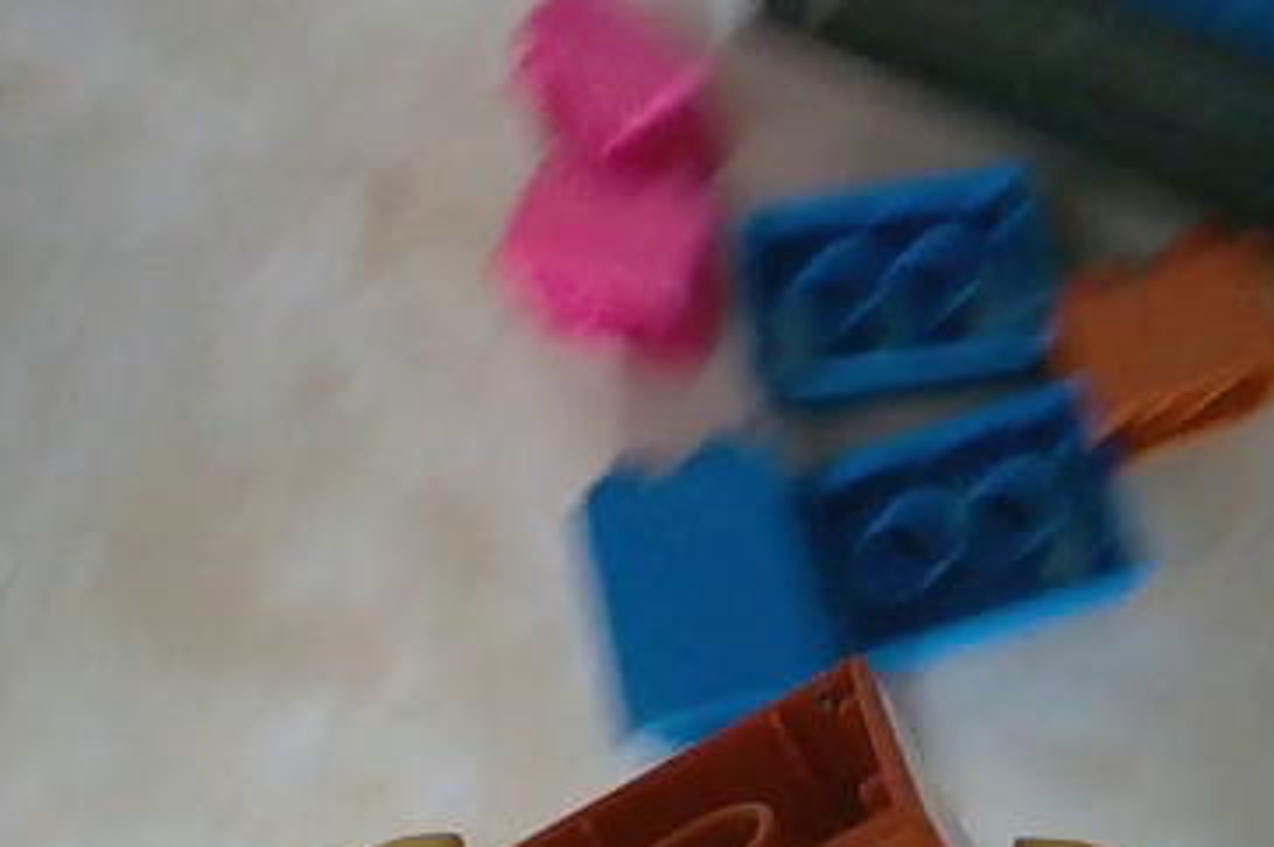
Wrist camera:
If I push the small orange-brown plastic brick at (x=1177, y=348) from its left side, will it move toward the centre or away from the centre of the photo? Answer: away from the centre
If this photo were flipped vertically, which side of the pink lego at (x=603, y=253) would the small orange-brown plastic brick at (x=1177, y=348) appear on, left or right? Answer: right
